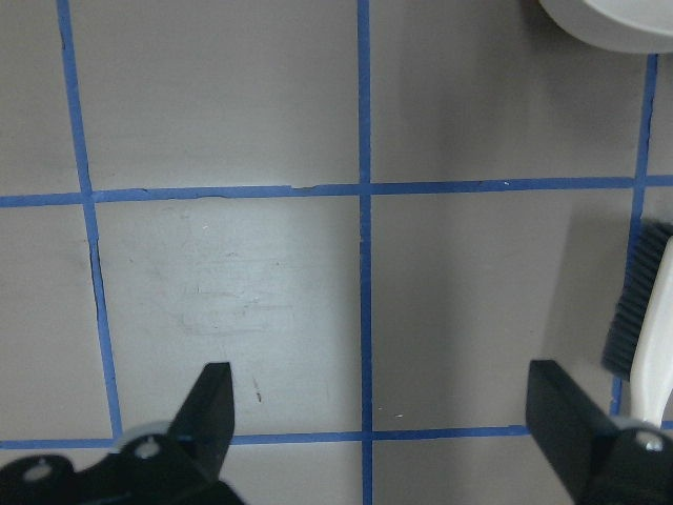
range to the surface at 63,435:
469 mm.
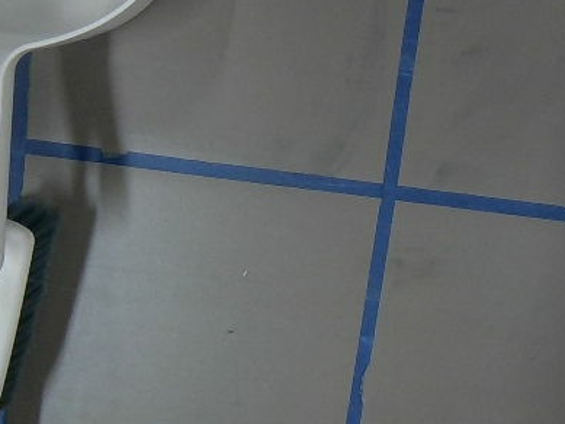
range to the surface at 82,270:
461 mm.
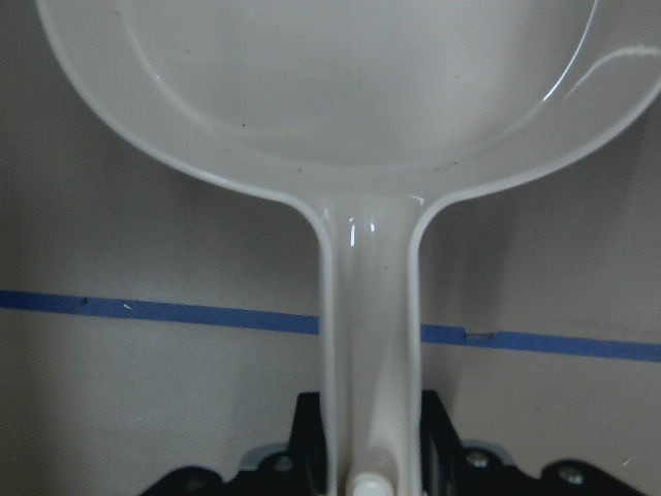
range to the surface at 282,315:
241 mm.
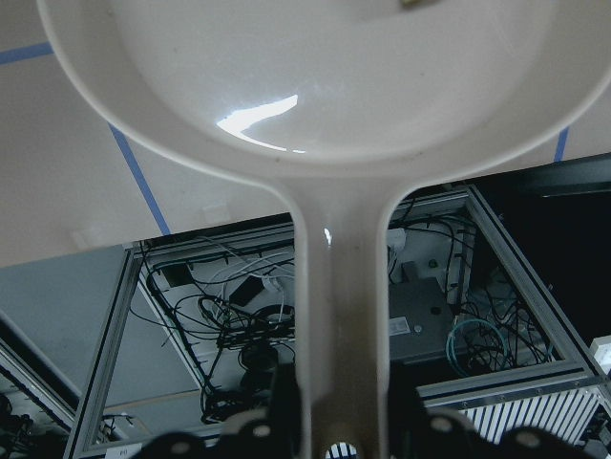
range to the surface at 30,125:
446 mm.
